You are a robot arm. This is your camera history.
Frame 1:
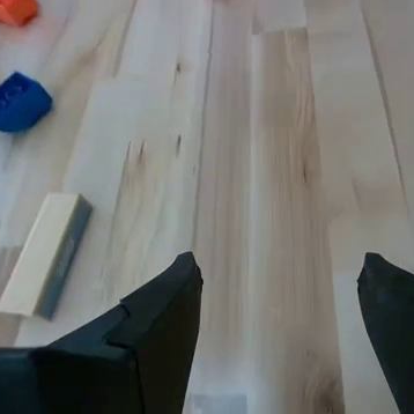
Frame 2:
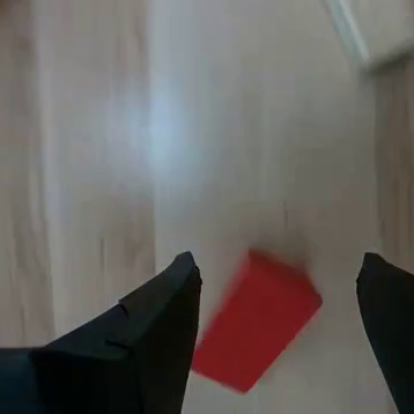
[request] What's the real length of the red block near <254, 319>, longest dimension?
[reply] Approximately 5.7 centimetres.
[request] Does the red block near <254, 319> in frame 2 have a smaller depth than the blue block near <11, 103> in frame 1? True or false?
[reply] True.
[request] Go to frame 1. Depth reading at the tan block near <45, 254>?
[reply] Approximately 21.2 centimetres.
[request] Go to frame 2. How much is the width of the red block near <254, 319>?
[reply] Approximately 3.2 centimetres.
